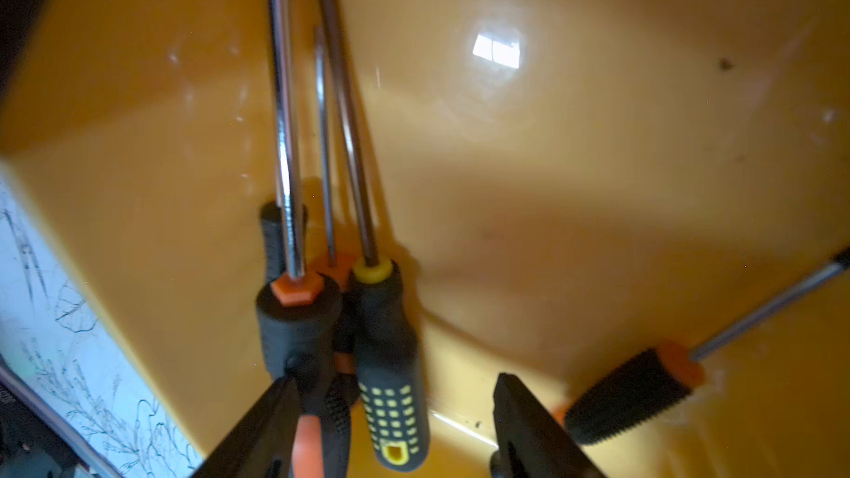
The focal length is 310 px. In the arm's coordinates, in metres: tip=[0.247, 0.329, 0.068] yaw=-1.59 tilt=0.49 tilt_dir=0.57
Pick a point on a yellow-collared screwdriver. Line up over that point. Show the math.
Yellow-collared screwdriver: at (386, 354)
Spot straight below the gripper: (408, 372)
Offset right in the image ≈ -0.007 m
Offset up in the image ≈ 0.006 m
Image right, in the arm's axes = (cos(yaw), sin(yaw)) = (cos(-1.59), sin(-1.59)) = (-0.019, -1.000)
Image up, in the arm's axes = (-sin(yaw), cos(yaw)) = (1.000, -0.019)
Move = offset right × image right + offset up × image up = -0.007 × (-0.019, -1.000) + 0.006 × (1.000, -0.019) = (0.006, 0.007) m
Target = tip + move = (0.247, 0.329) + (0.006, 0.007) = (0.253, 0.336) m
Distance to move = √(0.006² + 0.007²) = 0.009 m
Lined up before the move (within 0.02 m)? 0.009 < 0.02, so yes
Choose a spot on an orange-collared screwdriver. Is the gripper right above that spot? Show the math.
Orange-collared screwdriver: at (298, 324)
Spot straight below the gripper: (408, 372)
Offset right in the image ≈ -0.026 m
Offset up in the image ≈ 0.022 m
Image right, in the arm's axes = (cos(yaw), sin(yaw)) = (cos(-1.59), sin(-1.59)) = (-0.019, -1.000)
Image up, in the arm's axes = (-sin(yaw), cos(yaw)) = (1.000, -0.019)
Move = offset right × image right + offset up × image up = -0.026 × (-0.019, -1.000) + 0.022 × (1.000, -0.019) = (0.022, 0.026) m
Target = tip + move = (0.247, 0.329) + (0.022, 0.026) = (0.269, 0.355) m
Distance to move = √(0.022² + 0.026²) = 0.034 m
Lined up (within 0.02 m)? 0.034 ≥ 0.02, so no
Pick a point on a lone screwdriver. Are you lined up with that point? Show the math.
Lone screwdriver: at (632, 392)
Spot straight below the gripper: (408, 372)
Offset right in the image ≈ 0.069 m
Offset up in the image ≈ 0.000 m
Image right, in the arm's axes = (cos(yaw), sin(yaw)) = (cos(-1.59), sin(-1.59)) = (-0.019, -1.000)
Image up, in the arm's axes = (-sin(yaw), cos(yaw)) = (1.000, -0.019)
Move = offset right × image right + offset up × image up = 0.069 × (-0.019, -1.000) + 0.000 × (1.000, -0.019) = (-0.001, -0.069) m
Target = tip + move = (0.247, 0.329) + (-0.001, -0.069) = (0.246, 0.260) m
Distance to move = √((-0.001)² + (-0.069)²) = 0.069 m
Lined up (within 0.02 m)? 0.069 ≥ 0.02, so no
